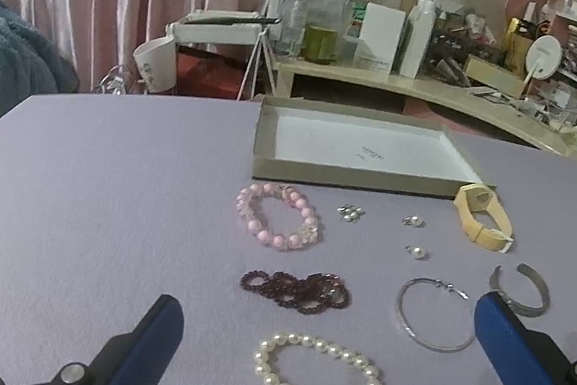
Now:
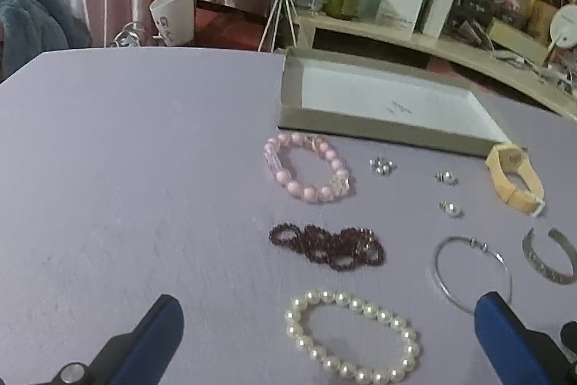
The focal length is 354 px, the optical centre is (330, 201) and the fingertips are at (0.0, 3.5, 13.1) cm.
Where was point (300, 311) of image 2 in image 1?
[268, 351]
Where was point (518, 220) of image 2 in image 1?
[485, 257]
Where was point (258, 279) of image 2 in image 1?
[228, 322]
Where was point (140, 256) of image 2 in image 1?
[117, 301]
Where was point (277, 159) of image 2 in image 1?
[249, 209]
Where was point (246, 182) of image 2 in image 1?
[219, 231]
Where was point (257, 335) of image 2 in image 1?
[227, 374]
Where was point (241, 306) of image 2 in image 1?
[212, 347]
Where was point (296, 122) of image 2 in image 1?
[269, 172]
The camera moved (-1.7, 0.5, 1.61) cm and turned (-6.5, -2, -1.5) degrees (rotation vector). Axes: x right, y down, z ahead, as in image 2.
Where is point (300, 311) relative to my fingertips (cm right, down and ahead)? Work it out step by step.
Match in image 1: (268, 351)
Lens distortion: too large to triangulate
Depth ≈ 20.1 cm
Right of the camera ≈ -1.8 cm
Down from the camera ≈ 6.5 cm
From the fingertips = (right, down, depth) - fingertips = (-1.8, 6.5, 20.1) - (0.0, 3.5, 13.1) = (-1.8, 3.0, 7.0) cm
Between the fingers? no
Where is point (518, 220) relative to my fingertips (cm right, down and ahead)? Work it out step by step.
Match in image 1: (485, 257)
Lens distortion: too large to triangulate
Depth ≈ 31.1 cm
Right of the camera ≈ 18.4 cm
Down from the camera ≈ 1.8 cm
From the fingertips = (right, down, depth) - fingertips = (18.4, 1.8, 31.1) - (0.0, 3.5, 13.1) = (18.4, -1.7, 18.0) cm
Between the fingers? no
